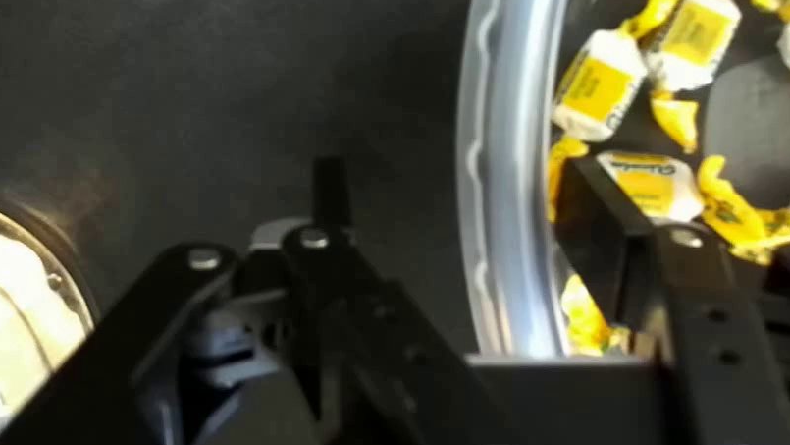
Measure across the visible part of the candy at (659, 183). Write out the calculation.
Real size ≈ 2.0 cm
Endpoints: (632, 153), (692, 218)
Apparent size = sqrt((692 - 632)^2 + (218 - 153)^2) = 88 px
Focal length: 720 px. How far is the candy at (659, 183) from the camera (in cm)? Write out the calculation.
Depth = focal length * real size / apparent size = 720 * 2.0 / 88 = 16.4 cm
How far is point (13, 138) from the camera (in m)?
0.195
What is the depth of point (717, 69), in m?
0.169
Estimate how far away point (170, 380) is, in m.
0.094
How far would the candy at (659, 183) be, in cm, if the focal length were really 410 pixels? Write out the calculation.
Depth = focal length * real size / apparent size = 410 * 2.0 / 88 = 9.3 cm
